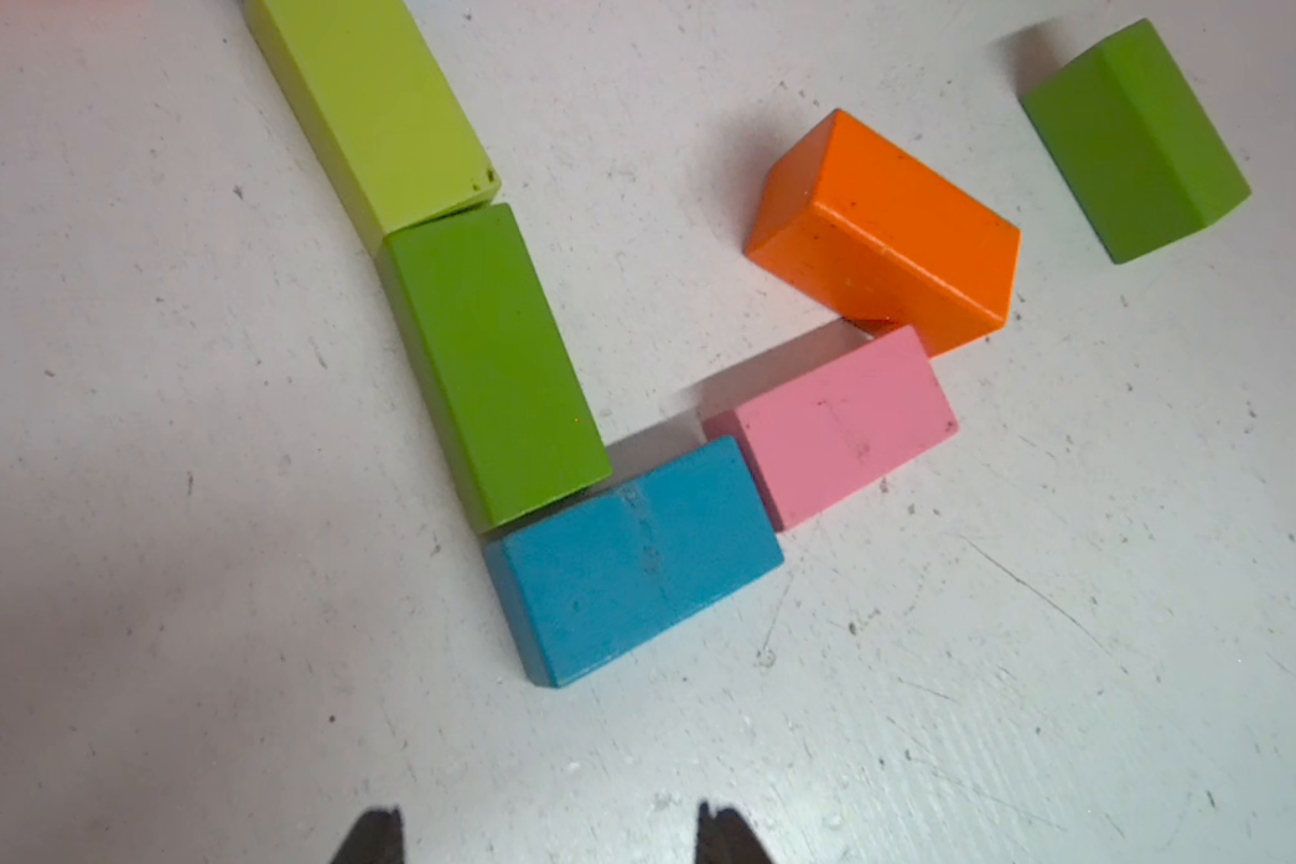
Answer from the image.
What's the depth of the bottom blue block located at (617,567) in this frame?
Answer:
0.168 m
Please estimate the real-world length of the bottom blue block located at (617,567), taking its longest visible dimension.
Answer:
0.060 m
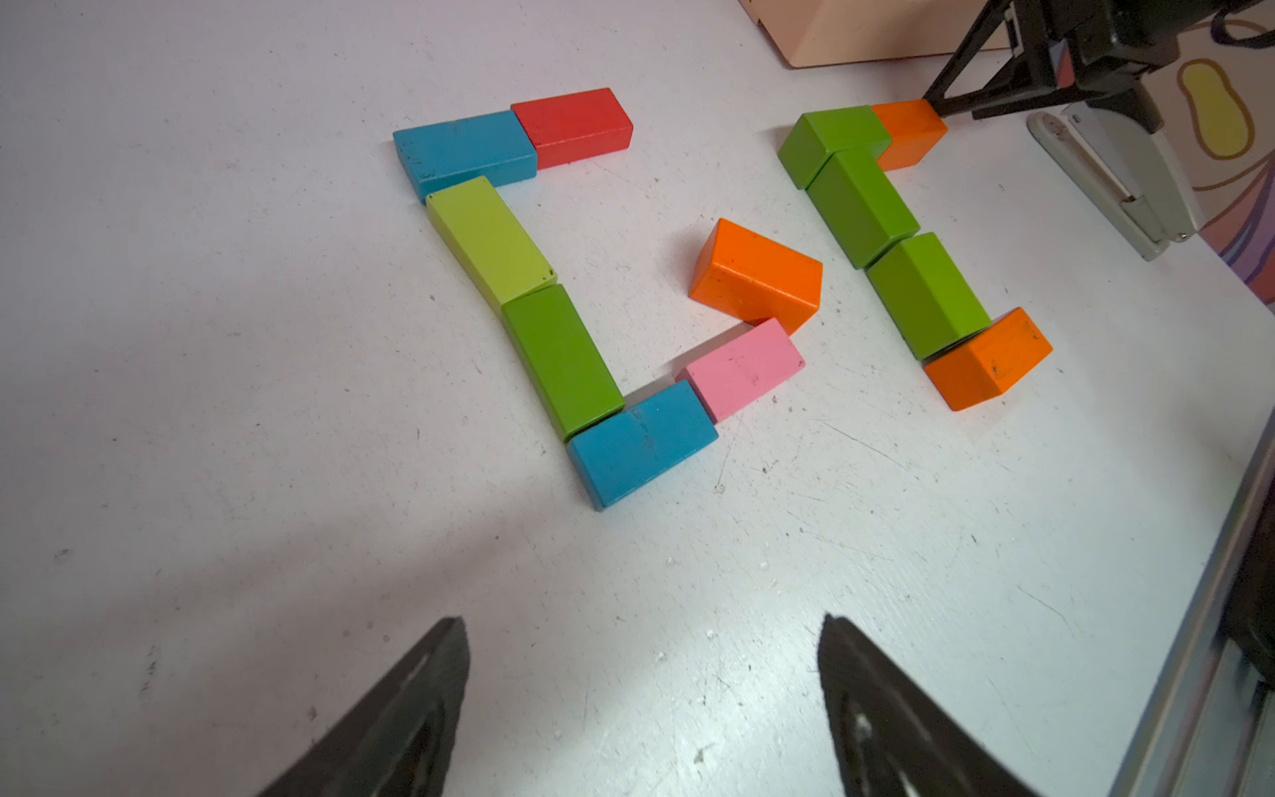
What's the depth of the blue corner block located at (621,452) in this frame?
Answer:
0.181 m
Please estimate the real-world length of the light green block located at (489,242), taking its longest visible dimension.
Answer:
0.060 m
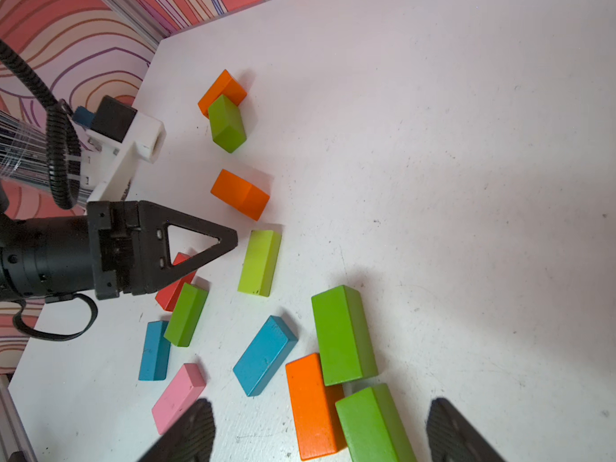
What's the depth of the orange block located at (318,431) in this frame?
Answer:
0.200 m
Please estimate the real-world length of the blue block located at (274,341), taking its longest visible dimension.
Answer:
0.064 m
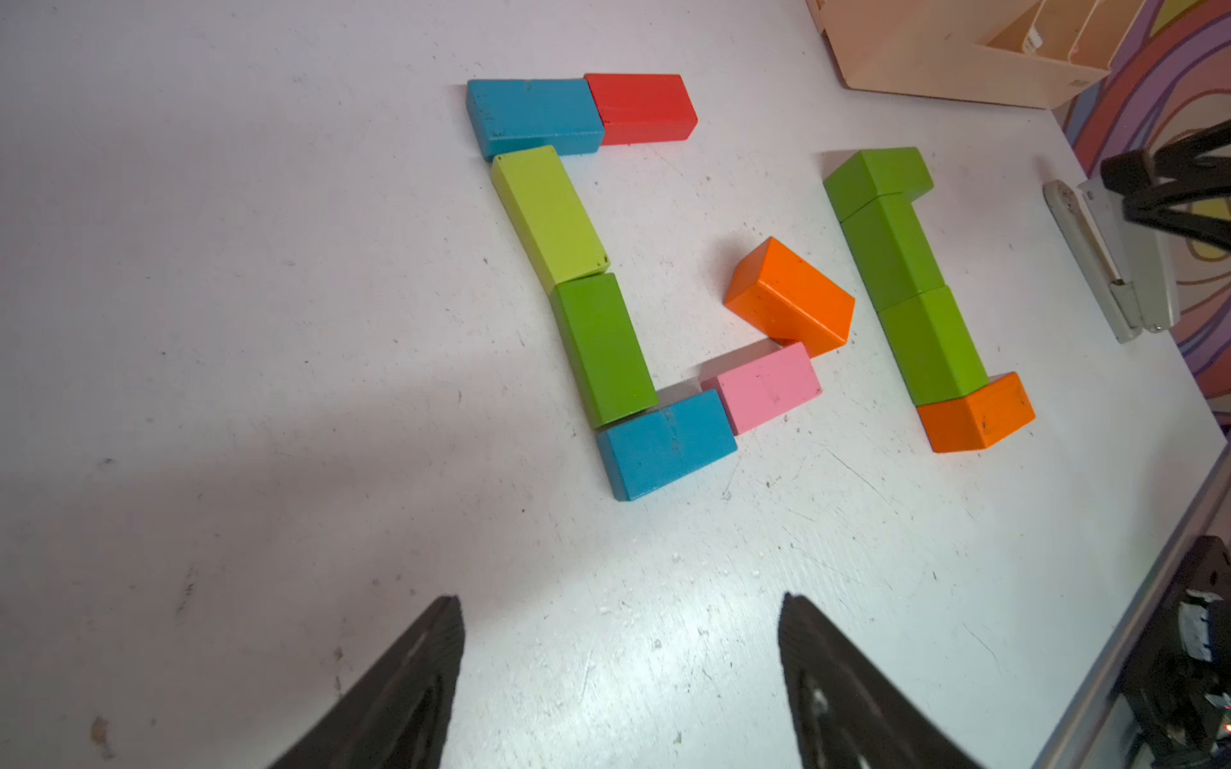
What's the depth of the red block located at (643,105) in this frame?
Answer:
0.227 m
Please estimate the real-world length of the dark green block located at (587,300), taking its longest visible dimension.
Answer:
0.060 m
